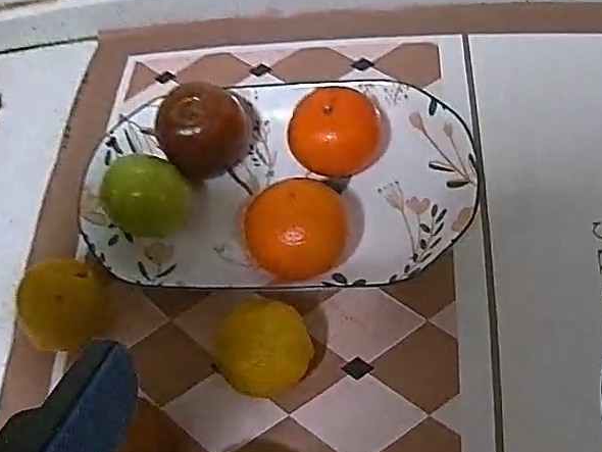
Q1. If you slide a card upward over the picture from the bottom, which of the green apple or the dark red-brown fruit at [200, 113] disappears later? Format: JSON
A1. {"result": "the dark red-brown fruit"}

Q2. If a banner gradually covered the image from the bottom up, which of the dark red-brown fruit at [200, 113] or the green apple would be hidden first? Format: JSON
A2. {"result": "the green apple"}

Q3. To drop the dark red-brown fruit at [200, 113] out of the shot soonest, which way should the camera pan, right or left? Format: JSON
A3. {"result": "right"}

